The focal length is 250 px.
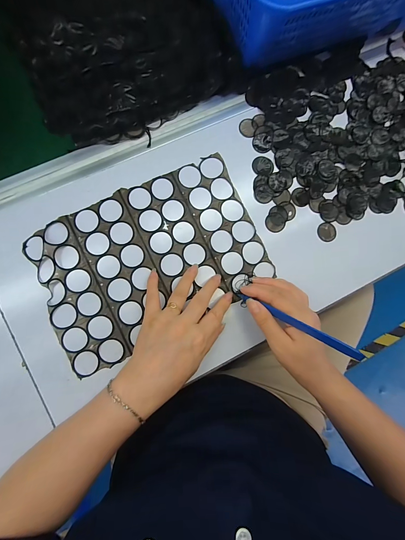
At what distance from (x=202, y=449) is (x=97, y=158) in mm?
370

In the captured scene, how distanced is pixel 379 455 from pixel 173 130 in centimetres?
45.8

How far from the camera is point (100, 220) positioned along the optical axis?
1.045ft

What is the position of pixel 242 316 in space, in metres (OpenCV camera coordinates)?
(0.052, 0.065, 0.360)

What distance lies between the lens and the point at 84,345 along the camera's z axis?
30.0 cm

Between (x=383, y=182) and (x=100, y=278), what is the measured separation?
1.416 feet

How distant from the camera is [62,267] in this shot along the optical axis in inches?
11.80

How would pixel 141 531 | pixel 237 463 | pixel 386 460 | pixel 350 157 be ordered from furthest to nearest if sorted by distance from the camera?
pixel 350 157 → pixel 386 460 → pixel 237 463 → pixel 141 531

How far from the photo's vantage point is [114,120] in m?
0.337

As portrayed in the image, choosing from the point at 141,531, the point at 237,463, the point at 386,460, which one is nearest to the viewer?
the point at 141,531

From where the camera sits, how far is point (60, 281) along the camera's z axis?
29.9cm

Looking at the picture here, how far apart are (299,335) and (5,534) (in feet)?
1.110

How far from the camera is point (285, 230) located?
366 mm

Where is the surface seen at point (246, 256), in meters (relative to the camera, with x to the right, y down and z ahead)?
(0.057, -0.019, 0.352)

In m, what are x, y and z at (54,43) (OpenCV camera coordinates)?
(-0.197, -0.297, 0.314)

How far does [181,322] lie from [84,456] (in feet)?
0.528

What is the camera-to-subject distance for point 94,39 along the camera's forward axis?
12.64 inches

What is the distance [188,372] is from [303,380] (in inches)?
5.07

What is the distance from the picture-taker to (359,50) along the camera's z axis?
412 mm

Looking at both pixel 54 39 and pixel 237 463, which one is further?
pixel 54 39

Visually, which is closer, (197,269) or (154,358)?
(154,358)

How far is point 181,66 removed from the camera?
0.349m

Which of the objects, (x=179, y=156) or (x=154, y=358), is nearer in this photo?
(x=154, y=358)
